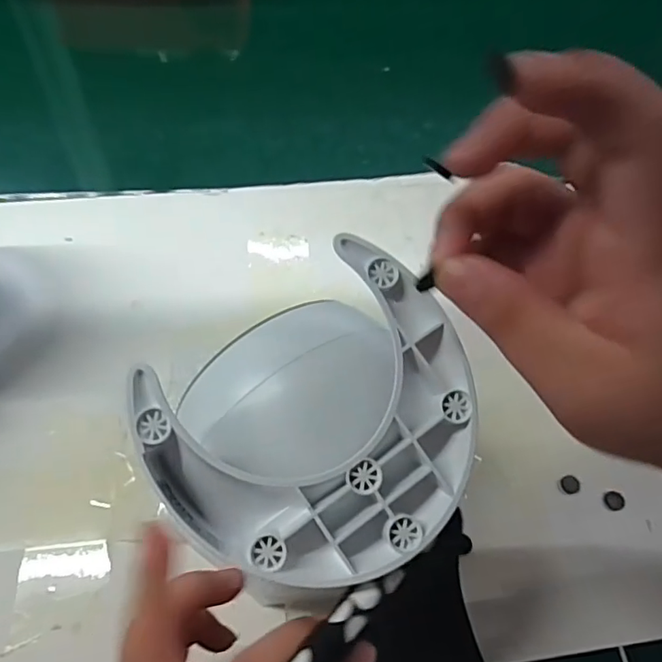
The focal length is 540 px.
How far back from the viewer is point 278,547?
17.6 cm

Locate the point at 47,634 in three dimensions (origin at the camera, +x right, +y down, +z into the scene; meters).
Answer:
(-0.140, 0.149, 0.262)

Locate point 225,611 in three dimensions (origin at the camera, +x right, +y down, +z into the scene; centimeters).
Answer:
(-5.3, 14.1, 27.0)

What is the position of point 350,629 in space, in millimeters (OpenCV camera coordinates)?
(6, 96, 173)

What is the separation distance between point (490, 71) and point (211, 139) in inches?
20.23

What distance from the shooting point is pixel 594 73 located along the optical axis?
0.384 feet

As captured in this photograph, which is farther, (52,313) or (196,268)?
(196,268)

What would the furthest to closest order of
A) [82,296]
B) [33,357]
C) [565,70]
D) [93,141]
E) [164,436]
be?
[93,141] → [82,296] → [33,357] → [164,436] → [565,70]

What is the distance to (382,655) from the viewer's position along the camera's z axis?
0.24 meters

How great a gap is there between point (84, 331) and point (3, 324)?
4.8cm

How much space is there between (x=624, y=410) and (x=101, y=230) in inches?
14.97

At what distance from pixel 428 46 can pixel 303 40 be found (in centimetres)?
22.5

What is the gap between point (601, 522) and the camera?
12.11 inches

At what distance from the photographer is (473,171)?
152 mm

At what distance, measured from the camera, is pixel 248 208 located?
430mm

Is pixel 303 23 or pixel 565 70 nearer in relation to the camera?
pixel 565 70

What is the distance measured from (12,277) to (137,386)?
0.815ft

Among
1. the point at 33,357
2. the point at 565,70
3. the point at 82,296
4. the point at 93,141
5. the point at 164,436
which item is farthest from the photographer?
the point at 93,141

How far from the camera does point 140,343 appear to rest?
370 mm

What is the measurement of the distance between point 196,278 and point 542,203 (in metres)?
0.28

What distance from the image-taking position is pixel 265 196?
435 millimetres

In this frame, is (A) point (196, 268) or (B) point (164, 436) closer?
(B) point (164, 436)

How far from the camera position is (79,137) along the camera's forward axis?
0.90 metres
